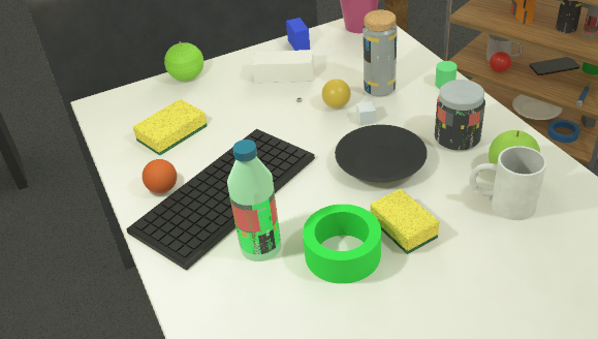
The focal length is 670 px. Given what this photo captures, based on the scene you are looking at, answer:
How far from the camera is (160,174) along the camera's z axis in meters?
1.049

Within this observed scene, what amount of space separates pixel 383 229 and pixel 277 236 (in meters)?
0.158

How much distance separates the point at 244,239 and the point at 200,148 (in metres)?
0.288

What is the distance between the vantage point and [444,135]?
1099 millimetres

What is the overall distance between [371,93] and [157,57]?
0.697 metres

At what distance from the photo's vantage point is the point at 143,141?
1.180 metres

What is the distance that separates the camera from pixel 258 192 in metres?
0.874

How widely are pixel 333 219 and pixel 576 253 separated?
341mm

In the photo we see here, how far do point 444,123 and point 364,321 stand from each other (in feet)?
1.257

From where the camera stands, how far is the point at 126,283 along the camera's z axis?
2029mm

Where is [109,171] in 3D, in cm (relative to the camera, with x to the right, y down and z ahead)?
(-32.4, 0.3, 114.1)

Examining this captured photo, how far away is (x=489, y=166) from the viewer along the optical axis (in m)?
0.961

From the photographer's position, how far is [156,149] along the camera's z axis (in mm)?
1157

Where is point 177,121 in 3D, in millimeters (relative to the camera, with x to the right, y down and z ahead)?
(-216, -85, 1182)

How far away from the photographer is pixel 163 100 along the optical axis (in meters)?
1.294

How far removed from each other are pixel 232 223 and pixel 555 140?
1706 mm

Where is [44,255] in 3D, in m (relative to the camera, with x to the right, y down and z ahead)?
(-0.821, 0.279, 2.146)

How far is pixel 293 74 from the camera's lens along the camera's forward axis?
1.298m
